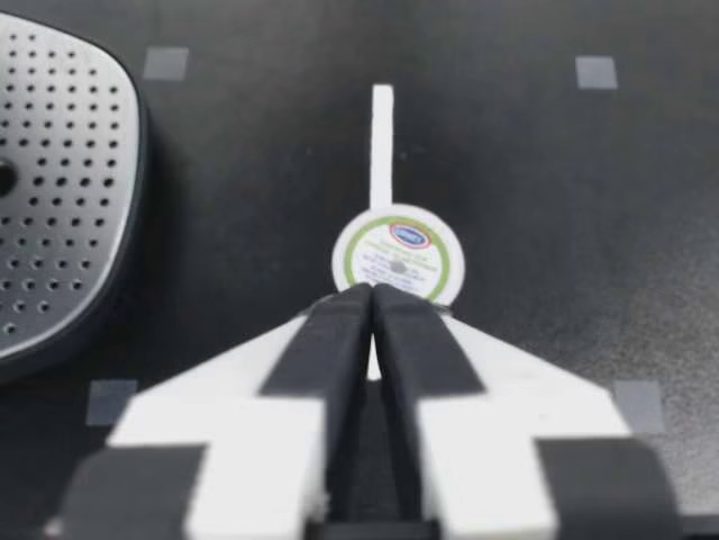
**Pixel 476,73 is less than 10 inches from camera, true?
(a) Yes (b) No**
b

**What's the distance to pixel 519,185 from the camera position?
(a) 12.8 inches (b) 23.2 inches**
a

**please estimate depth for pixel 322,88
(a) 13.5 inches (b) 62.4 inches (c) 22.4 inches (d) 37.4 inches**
a

